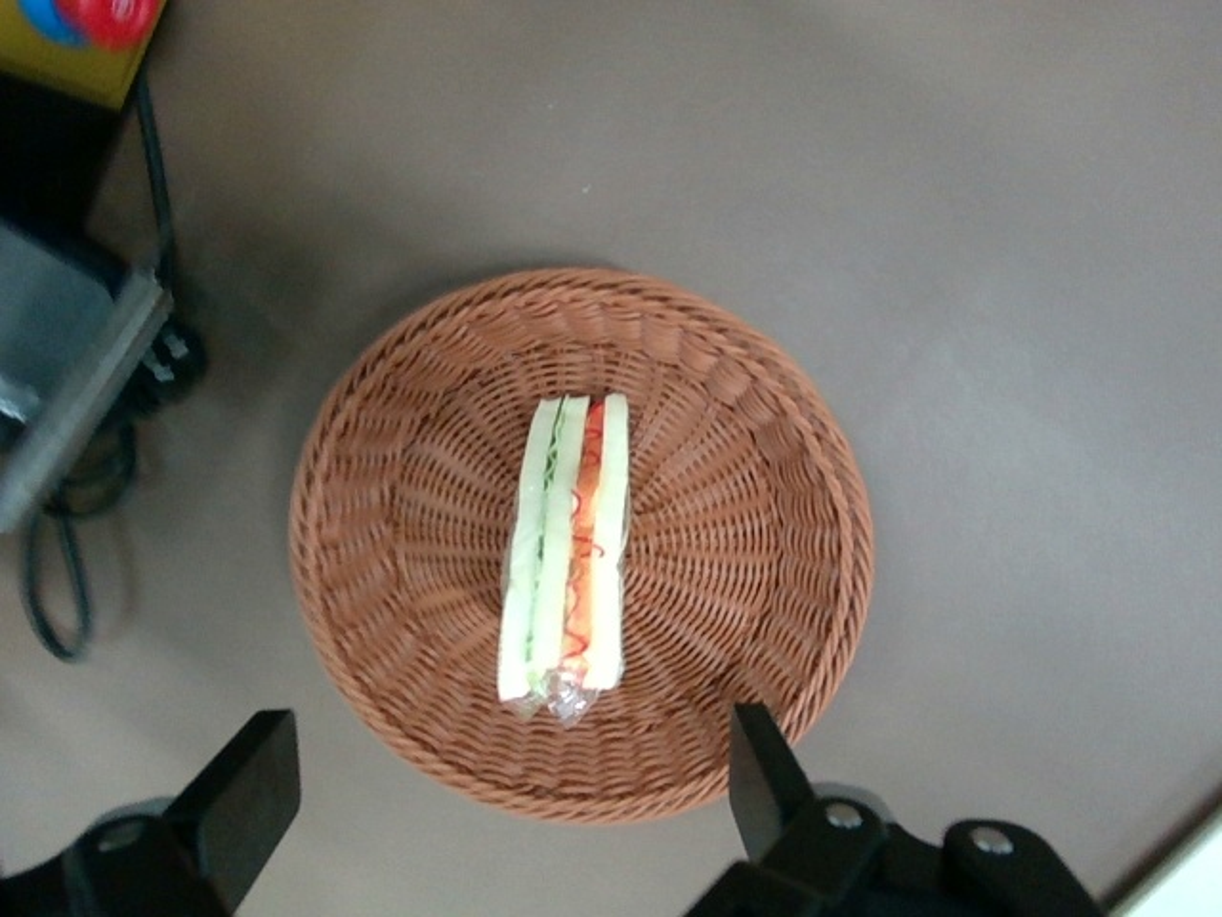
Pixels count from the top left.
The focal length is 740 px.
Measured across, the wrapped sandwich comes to 4.9 cm.
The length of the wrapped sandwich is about 15.3 cm.
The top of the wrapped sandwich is 13.2 cm above the tabletop.
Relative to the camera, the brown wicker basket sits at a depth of 40.5 cm.
